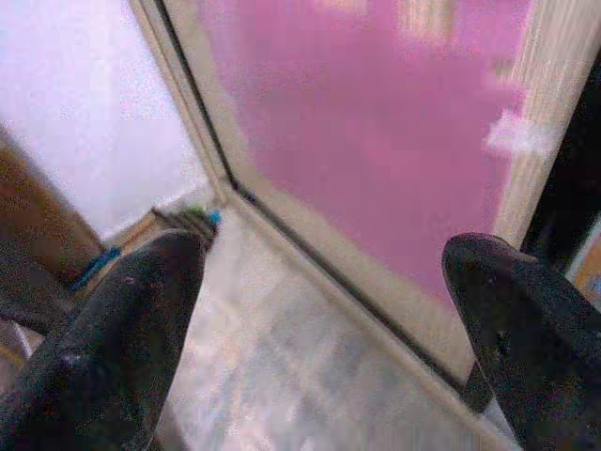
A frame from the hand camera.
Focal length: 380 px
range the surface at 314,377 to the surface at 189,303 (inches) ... 30.4
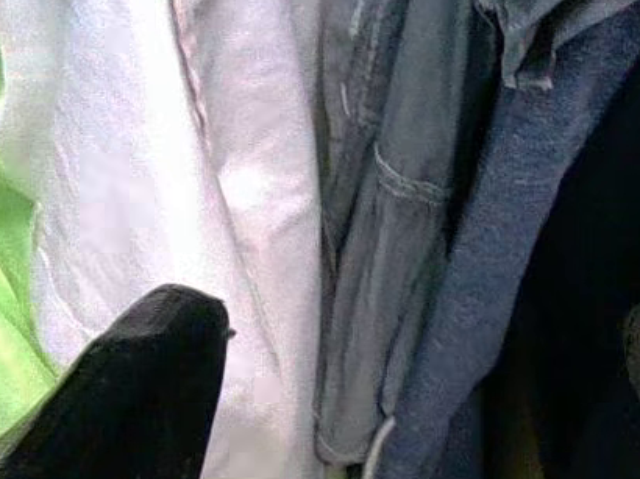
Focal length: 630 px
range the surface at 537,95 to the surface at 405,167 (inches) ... 4.6
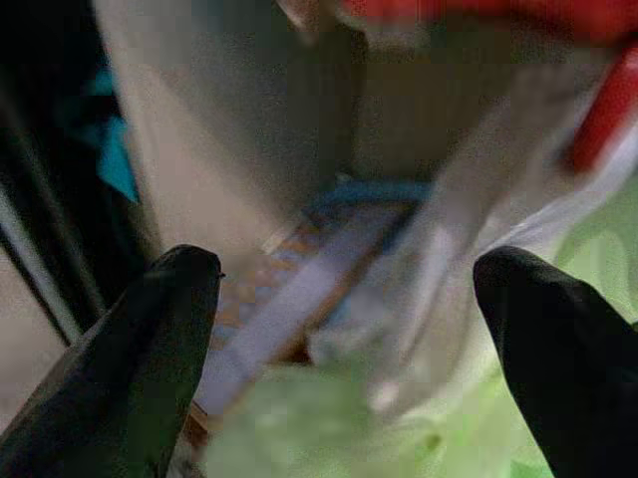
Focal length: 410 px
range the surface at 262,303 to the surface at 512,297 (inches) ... 17.1
